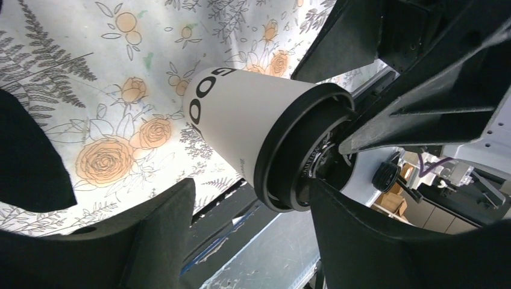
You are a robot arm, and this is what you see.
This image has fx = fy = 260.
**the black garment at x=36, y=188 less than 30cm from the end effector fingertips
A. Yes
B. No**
A.

